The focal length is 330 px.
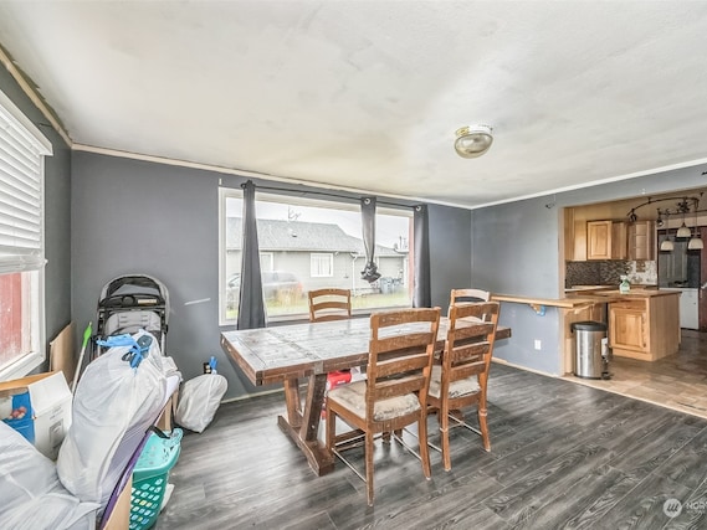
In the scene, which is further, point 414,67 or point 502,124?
point 502,124

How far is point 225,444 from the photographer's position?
2.49 metres

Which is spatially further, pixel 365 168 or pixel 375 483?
pixel 365 168

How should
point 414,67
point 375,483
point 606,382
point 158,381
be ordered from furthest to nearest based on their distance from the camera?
point 606,382
point 375,483
point 414,67
point 158,381

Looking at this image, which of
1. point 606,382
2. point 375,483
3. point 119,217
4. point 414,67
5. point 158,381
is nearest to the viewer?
point 158,381

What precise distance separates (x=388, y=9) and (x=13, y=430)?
200cm

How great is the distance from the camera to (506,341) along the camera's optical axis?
15.1 ft

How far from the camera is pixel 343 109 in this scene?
6.63 feet

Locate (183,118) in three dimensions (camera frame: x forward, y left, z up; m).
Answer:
(2.19, 1.12, 0.97)

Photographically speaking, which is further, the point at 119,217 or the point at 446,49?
the point at 119,217

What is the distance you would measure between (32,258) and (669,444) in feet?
14.4

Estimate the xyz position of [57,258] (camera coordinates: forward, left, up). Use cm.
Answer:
(237, 209, 5)

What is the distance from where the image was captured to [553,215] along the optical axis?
4.13 metres

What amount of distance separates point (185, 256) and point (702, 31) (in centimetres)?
358

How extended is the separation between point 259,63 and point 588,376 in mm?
4527

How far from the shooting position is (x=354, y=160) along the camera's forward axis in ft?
9.83

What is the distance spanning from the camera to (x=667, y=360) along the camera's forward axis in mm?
4494

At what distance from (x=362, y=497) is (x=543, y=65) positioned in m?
2.48

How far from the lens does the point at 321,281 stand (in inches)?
155

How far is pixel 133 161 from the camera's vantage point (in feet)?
9.52

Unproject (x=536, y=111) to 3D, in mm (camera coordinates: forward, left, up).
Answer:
(2011, -1124, 948)

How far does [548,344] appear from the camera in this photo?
4.10m

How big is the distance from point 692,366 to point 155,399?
596cm
